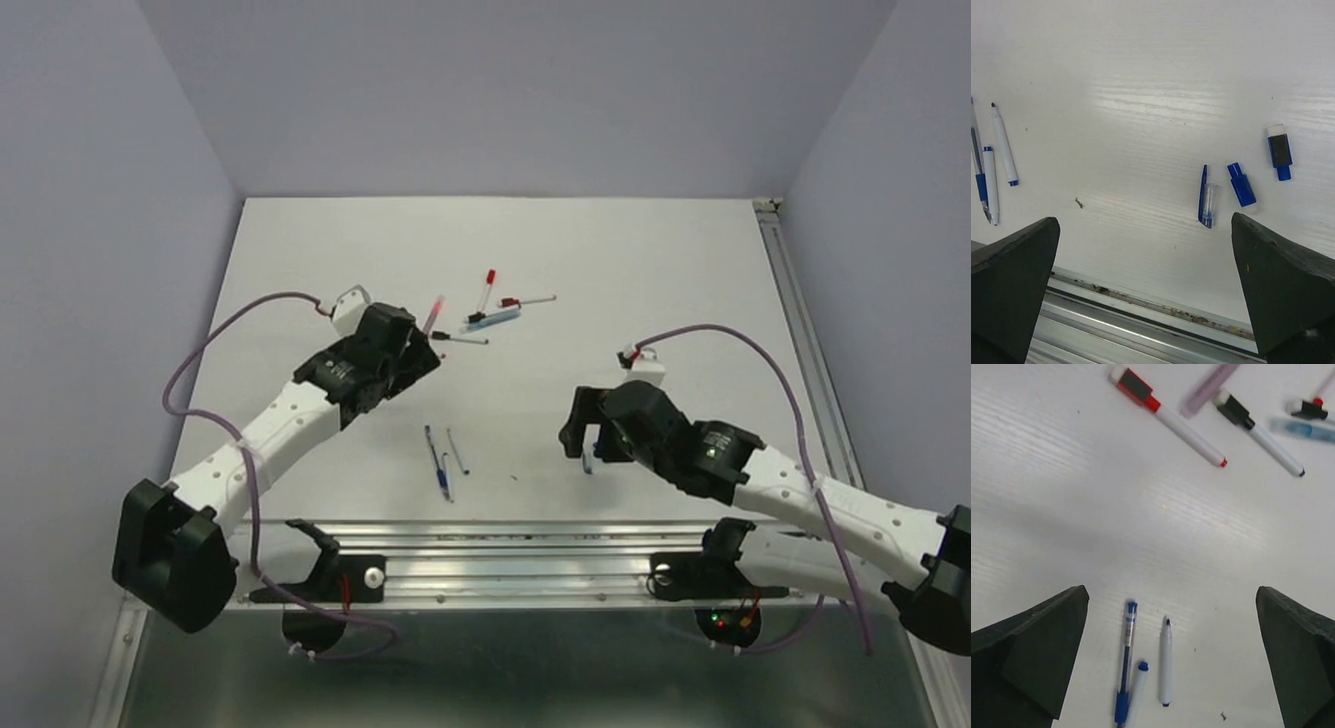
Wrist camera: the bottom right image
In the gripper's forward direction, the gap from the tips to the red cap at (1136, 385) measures 15.3 centimeters.
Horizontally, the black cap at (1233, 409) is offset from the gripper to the right.
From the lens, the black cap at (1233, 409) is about 25.0 centimeters away.
